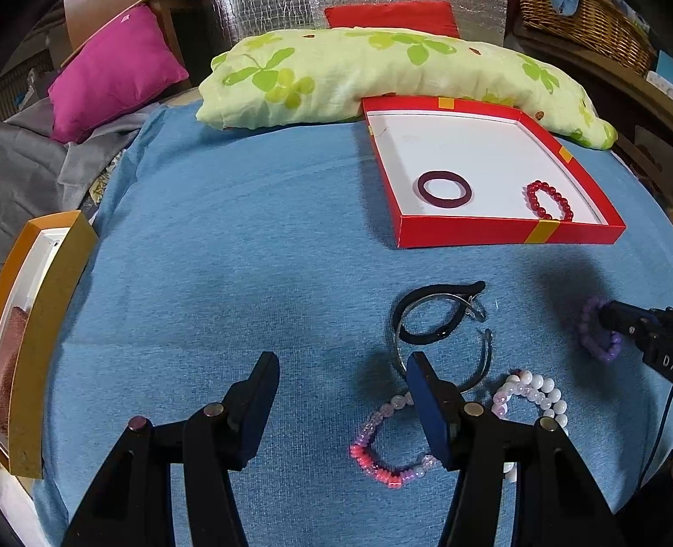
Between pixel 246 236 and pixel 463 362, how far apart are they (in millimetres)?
193

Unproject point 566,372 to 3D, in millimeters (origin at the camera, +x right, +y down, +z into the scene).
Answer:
(154, 63, 123)

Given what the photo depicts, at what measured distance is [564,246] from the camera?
0.18m

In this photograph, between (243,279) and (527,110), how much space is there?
1.533ft

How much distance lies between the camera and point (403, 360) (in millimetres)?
147

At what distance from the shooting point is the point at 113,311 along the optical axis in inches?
7.69

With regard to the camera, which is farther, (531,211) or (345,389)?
(531,211)

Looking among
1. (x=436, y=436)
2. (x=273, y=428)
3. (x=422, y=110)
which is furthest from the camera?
(x=422, y=110)

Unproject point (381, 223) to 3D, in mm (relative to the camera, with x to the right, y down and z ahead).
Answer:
(36, -41, 214)

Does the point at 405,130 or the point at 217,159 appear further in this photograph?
the point at 217,159

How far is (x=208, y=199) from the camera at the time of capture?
0.879 feet

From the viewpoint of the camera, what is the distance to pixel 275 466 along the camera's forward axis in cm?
11.9

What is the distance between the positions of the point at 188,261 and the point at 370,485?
0.725ft

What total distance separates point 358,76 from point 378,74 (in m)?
0.03

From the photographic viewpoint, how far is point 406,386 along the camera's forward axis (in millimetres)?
138

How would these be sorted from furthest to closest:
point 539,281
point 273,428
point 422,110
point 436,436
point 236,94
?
point 422,110, point 236,94, point 539,281, point 273,428, point 436,436

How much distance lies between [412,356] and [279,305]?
0.10m

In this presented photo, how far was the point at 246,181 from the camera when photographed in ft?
0.91

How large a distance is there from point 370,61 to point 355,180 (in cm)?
18.4

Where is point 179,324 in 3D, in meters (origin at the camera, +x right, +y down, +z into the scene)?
(-0.119, 0.037, 0.178)

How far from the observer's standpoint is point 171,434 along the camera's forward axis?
64mm

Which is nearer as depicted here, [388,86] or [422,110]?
[388,86]

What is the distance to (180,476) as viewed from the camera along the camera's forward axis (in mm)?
115
